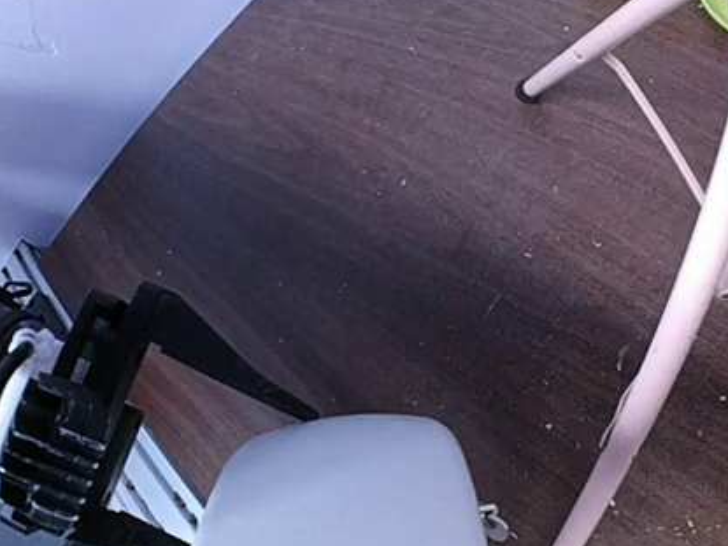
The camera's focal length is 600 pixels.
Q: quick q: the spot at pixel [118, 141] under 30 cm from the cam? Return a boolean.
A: False
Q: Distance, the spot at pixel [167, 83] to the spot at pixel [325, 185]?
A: Best guess: 34.3 cm.
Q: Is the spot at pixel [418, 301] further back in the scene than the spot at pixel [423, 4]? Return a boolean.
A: False
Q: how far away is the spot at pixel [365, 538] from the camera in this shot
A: 8.9 cm or so.
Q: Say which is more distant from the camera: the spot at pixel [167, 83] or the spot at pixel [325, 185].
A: The spot at pixel [167, 83] is the more distant one.
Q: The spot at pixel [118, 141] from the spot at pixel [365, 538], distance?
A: Straight line: 72.2 cm.
